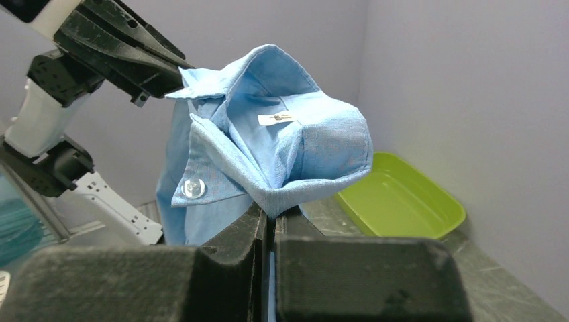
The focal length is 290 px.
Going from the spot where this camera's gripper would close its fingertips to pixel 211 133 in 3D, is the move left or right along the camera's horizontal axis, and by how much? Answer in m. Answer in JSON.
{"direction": "left", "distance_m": 0.033}

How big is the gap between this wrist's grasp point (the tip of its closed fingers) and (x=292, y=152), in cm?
3.3

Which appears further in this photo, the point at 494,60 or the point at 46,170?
the point at 494,60

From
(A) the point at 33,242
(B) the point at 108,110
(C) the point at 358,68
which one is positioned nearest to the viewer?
(B) the point at 108,110

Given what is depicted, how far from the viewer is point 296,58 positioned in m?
0.89

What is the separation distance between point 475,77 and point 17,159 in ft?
3.05

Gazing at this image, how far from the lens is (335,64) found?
38.18 inches

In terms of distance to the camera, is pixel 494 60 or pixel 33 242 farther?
pixel 33 242

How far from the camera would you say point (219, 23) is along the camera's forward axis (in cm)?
72.9

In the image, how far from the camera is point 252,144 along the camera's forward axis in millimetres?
138

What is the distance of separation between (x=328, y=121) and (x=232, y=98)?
2.35 inches

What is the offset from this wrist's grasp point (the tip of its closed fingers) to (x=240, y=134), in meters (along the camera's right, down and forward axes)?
(-0.018, -0.031, -0.006)

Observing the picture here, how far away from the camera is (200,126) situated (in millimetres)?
144

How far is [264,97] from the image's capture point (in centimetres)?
16.8

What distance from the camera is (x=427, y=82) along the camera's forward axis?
795mm

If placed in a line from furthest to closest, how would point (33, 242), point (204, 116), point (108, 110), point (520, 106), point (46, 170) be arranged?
point (33, 242)
point (108, 110)
point (520, 106)
point (46, 170)
point (204, 116)

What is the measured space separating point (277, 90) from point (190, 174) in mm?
68

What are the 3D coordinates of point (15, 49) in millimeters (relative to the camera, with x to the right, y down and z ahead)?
(-562, -226, 591)

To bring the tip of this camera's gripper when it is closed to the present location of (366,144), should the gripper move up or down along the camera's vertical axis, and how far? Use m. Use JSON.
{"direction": "up", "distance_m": 0.026}

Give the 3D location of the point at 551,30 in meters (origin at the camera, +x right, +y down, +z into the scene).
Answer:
(0.479, -0.236, 0.527)

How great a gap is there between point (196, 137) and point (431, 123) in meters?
0.81

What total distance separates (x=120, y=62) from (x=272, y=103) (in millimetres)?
206

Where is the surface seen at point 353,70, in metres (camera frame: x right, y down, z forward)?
(0.222, -0.313, 1.015)

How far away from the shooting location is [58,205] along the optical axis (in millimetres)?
776

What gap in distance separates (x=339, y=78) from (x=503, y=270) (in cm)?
72.3

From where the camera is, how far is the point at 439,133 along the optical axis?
2.633ft
